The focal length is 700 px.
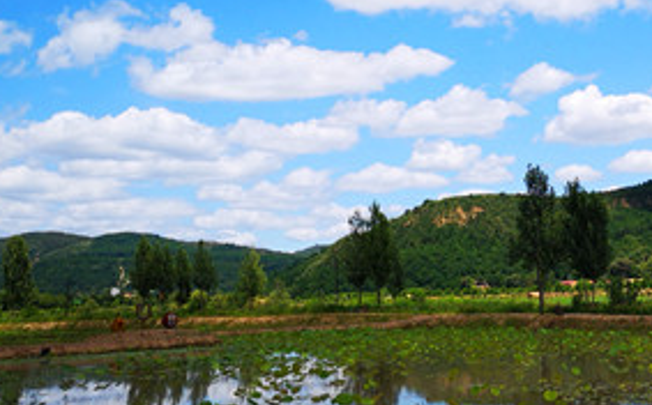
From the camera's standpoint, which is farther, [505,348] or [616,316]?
[616,316]

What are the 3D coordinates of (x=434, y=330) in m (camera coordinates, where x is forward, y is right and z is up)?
(47.21, 7.40, -8.57)

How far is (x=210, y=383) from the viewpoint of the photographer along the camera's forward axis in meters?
28.3

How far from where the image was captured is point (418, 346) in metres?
37.0

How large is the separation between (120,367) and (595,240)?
1408 inches

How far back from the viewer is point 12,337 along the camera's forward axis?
173ft

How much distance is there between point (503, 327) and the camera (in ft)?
150

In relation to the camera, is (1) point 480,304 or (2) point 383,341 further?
(1) point 480,304

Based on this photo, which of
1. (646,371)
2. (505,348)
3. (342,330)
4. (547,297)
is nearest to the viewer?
(646,371)

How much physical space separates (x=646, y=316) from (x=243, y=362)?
24314mm

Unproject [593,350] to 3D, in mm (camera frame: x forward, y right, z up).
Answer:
(31575, 12444, -7024)

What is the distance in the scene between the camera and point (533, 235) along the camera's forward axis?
184 feet

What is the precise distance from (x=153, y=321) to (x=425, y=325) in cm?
2555

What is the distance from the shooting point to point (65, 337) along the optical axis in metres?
52.6

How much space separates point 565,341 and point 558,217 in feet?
74.4

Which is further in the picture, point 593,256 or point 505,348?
point 593,256

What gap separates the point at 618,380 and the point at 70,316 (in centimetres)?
6436

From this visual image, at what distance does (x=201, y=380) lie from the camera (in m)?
29.1

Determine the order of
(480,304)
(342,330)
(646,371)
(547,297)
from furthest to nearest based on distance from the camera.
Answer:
1. (547,297)
2. (480,304)
3. (342,330)
4. (646,371)

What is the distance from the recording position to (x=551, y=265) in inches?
2224

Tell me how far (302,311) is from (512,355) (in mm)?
36325

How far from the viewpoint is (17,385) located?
98.8ft

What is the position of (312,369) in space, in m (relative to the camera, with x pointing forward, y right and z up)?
(29.52, -0.33, -6.67)
